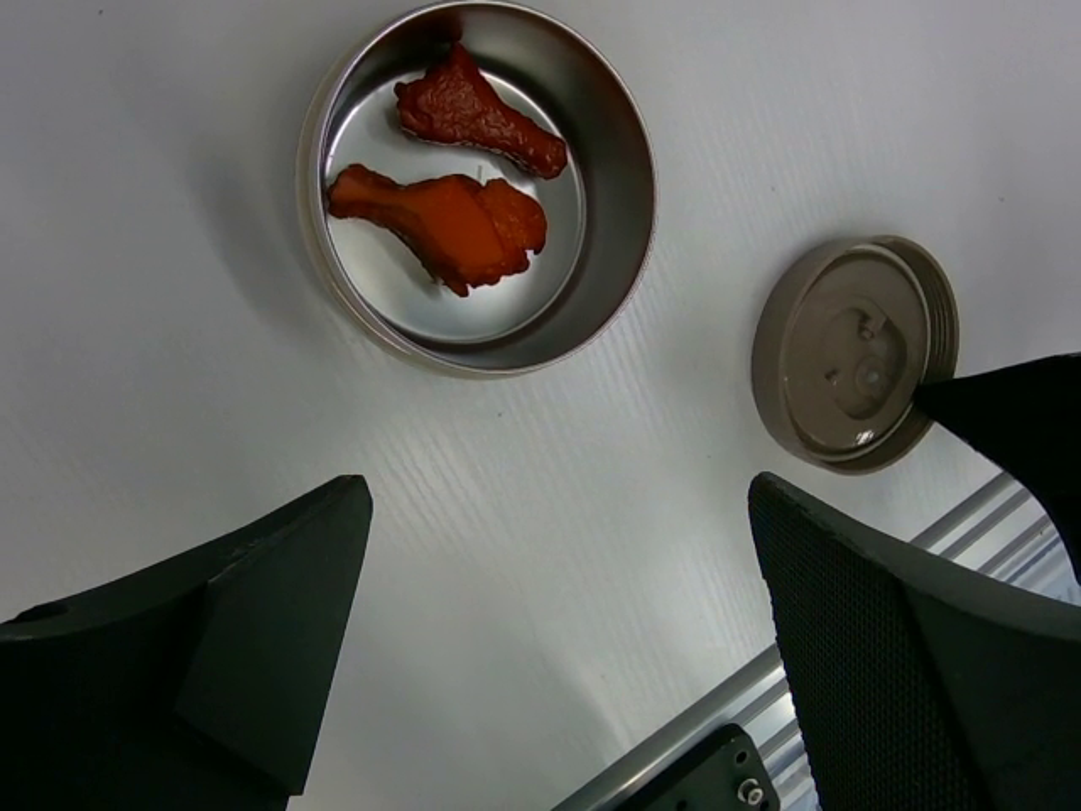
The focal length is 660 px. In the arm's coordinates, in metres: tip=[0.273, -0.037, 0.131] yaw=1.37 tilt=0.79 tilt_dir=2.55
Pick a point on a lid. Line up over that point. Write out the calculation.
Lid: pixel (857, 325)
Spot straight below the gripper: (447, 411)
Error right in the image ~ 0.206 m
Error up in the image ~ 0.032 m
Image right, in the arm's axes = (cos(yaw), sin(yaw)) = (cos(1.37), sin(1.37)) = (0.199, 0.980)
Image up, in the arm's axes = (-sin(yaw), cos(yaw)) = (-0.980, 0.199)
Move = error right * image right + error up * image up = 0.206 * (0.199, 0.980) + 0.032 * (-0.980, 0.199) = (0.010, 0.208) m
Target = tip + move = (0.273, -0.037) + (0.010, 0.208) = (0.283, 0.171) m
Distance to move = sqrt(0.010**2 + 0.208**2) = 0.208 m
Lined up before the move (within 0.02 m)? 0.208 >= 0.02, so no
